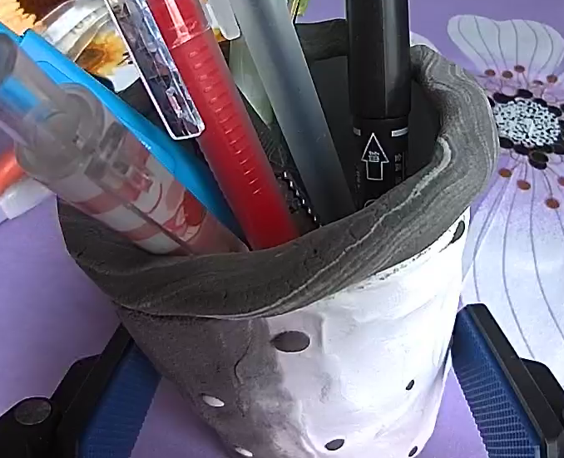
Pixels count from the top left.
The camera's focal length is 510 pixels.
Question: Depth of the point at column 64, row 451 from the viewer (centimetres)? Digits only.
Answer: 7.2

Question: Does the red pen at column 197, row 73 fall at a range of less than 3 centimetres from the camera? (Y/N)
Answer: N

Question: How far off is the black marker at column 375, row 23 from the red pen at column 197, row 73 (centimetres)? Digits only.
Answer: 3.1

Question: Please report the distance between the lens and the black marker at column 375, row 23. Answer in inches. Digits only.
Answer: 3.1

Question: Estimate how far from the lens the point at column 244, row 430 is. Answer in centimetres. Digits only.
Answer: 9.7

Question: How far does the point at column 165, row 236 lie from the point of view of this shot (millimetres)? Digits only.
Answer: 68

